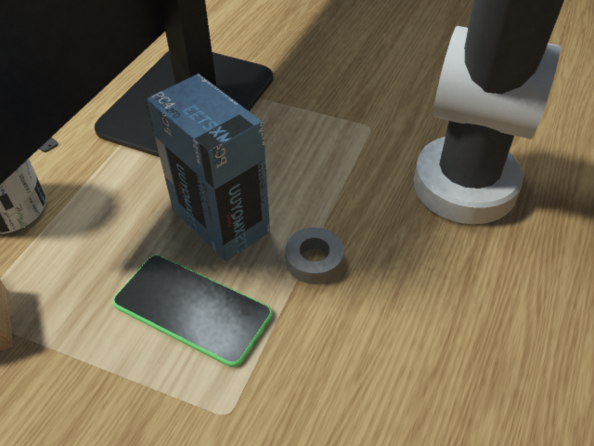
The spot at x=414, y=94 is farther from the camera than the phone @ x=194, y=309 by 9.4in.
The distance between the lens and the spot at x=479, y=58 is 20.9in.
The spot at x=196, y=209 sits 24.7in from the camera.
